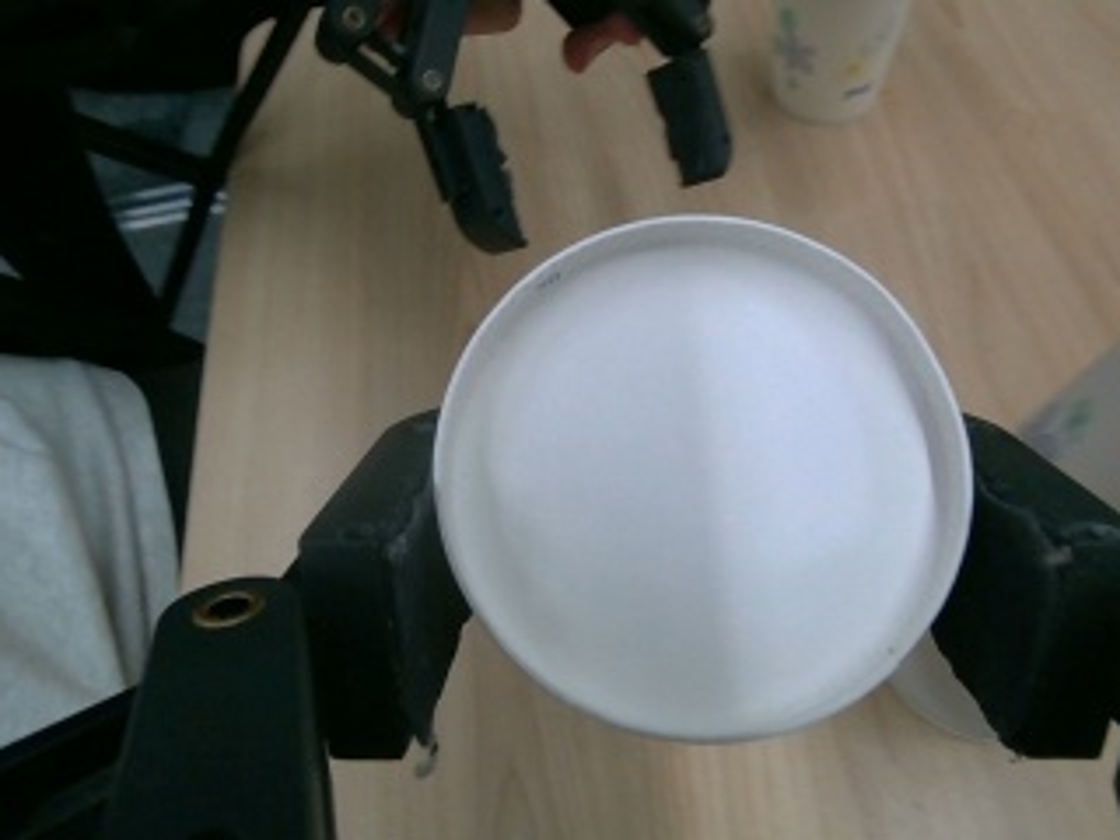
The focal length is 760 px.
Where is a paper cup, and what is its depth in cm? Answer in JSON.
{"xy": [705, 467], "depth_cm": 8.1}
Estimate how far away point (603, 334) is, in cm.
8.4
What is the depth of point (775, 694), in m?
0.073
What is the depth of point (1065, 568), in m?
0.069
